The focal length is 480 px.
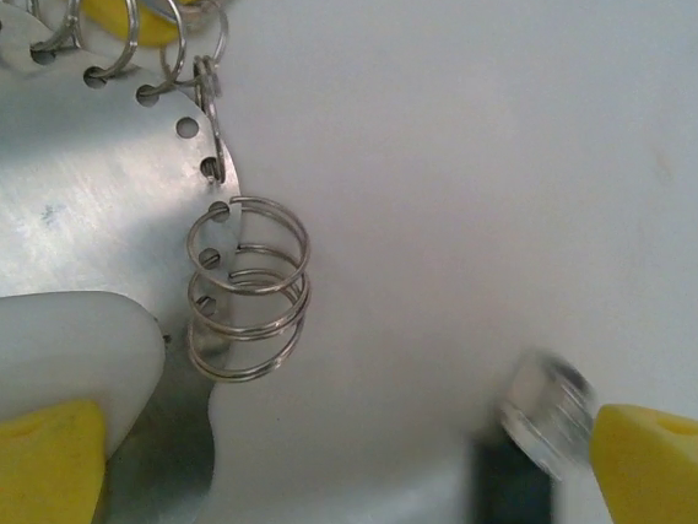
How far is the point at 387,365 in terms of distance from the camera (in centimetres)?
10.8

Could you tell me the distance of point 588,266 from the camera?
12.1 centimetres

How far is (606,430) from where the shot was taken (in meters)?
0.090

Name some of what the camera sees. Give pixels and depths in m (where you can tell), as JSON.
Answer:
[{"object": "yellow-tagged key", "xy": [162, 28], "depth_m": 0.094}, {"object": "keyring", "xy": [63, 203]}, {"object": "loose black-headed key", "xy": [518, 497], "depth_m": 0.117}]

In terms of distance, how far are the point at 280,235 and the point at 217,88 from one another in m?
0.032

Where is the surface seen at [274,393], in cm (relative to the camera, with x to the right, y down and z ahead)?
(-1.6, 2.8, 10.2)

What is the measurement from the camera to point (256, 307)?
0.100 meters

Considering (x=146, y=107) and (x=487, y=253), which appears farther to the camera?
(x=487, y=253)

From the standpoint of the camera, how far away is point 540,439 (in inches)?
4.68

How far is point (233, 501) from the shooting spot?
10.0 cm

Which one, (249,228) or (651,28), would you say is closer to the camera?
(249,228)

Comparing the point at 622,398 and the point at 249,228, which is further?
the point at 622,398

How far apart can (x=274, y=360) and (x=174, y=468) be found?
28 mm

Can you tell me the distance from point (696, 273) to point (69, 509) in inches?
6.07

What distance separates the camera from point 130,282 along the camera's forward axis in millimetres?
94

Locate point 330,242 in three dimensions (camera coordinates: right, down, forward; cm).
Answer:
(-0.4, -0.4, 10.4)

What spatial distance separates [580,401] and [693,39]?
0.331 ft

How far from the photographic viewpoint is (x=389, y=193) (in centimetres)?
10.7
